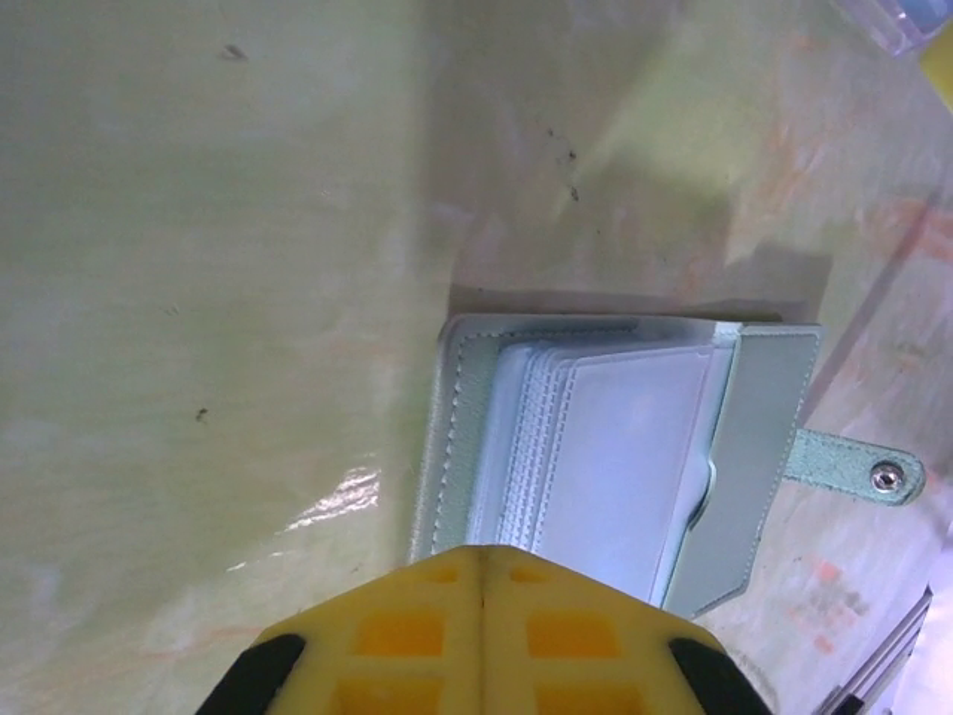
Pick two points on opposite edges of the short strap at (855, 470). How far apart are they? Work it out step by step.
Physical size ≈ 2.0 cm
Opposite edges: (850, 495), (862, 443)
Size in pixels = √((862 - 850)² + (495 - 443)²) = 53 px
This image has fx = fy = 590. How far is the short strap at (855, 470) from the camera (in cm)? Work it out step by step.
Distance from the camera = focal length × physical size / size in pixels = 590 × 2.0 / 53 = 22.3 cm
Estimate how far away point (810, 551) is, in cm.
29.1
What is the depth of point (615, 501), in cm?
13.4
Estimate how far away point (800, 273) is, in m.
0.19
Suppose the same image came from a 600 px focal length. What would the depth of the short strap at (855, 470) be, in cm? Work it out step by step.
Distance from the camera = focal length × physical size / size in pixels = 600 × 2.0 / 53 = 22.6 cm
